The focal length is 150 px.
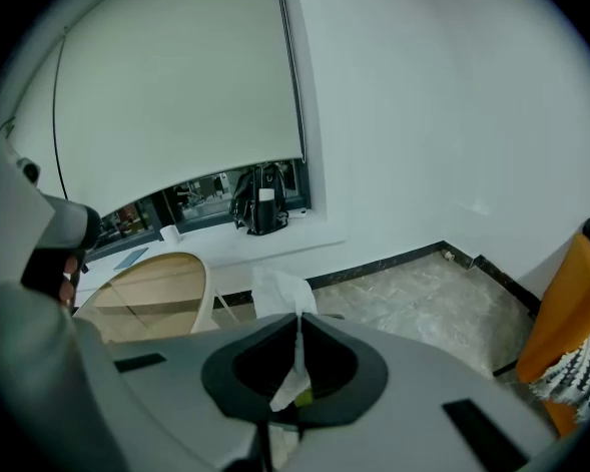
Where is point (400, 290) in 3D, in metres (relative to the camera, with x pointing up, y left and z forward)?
(-0.293, -0.572, 0.692)

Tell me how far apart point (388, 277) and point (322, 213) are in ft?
1.836

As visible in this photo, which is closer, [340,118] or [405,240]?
[340,118]

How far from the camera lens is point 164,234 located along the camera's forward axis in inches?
25.40

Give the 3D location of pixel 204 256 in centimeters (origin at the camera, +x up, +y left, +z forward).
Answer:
(-8.4, 39.1, 60.4)

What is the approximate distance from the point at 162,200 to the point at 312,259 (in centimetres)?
94.9

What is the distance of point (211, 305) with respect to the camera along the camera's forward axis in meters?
0.269

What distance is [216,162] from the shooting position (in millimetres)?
623

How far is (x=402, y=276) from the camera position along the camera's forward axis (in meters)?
0.771

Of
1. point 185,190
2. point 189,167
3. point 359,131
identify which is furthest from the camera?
point 185,190

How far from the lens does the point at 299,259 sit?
0.695 metres

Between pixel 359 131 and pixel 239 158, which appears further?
pixel 239 158

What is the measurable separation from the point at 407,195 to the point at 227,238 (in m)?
0.891

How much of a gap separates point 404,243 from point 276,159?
832mm

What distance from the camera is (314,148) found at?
1.895 feet

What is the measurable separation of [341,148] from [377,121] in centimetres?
20.0

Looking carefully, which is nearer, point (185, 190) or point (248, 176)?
point (248, 176)

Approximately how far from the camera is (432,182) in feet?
2.040

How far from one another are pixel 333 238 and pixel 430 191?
24.58 inches

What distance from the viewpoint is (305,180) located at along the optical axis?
78.2 centimetres

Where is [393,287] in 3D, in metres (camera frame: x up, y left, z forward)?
(-0.282, -0.543, 0.720)

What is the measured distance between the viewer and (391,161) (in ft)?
1.805

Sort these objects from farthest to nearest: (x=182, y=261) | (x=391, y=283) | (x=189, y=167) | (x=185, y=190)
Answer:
(x=185, y=190) > (x=391, y=283) > (x=189, y=167) > (x=182, y=261)
